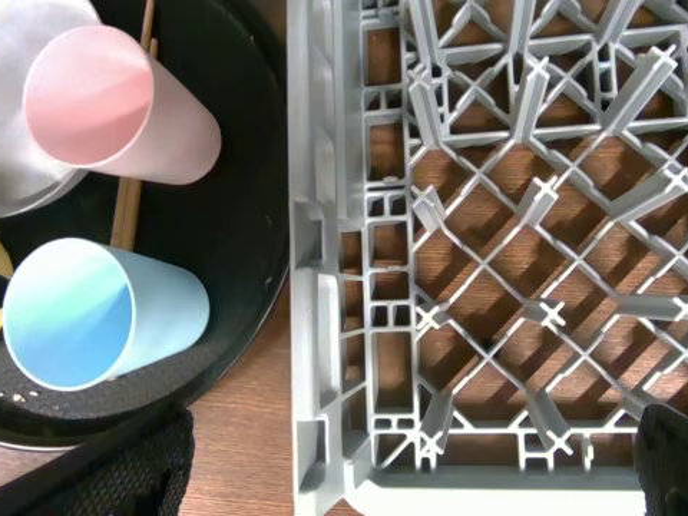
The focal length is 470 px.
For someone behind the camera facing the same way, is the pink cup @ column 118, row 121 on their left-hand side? yes
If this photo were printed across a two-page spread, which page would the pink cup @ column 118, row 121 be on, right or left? left
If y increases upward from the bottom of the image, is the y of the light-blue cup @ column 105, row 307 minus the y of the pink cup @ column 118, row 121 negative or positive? negative
